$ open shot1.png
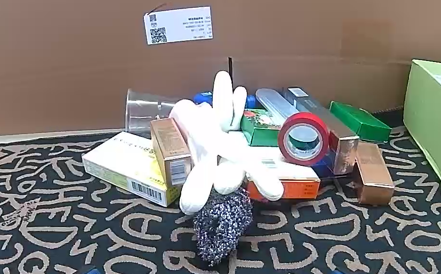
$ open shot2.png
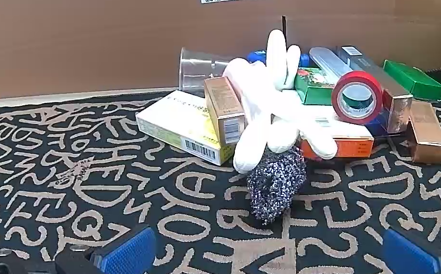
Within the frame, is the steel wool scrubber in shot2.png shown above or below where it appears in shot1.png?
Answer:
above
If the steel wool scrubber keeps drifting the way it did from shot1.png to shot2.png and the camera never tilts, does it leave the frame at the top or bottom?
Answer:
top
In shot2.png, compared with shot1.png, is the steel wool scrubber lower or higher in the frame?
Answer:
higher
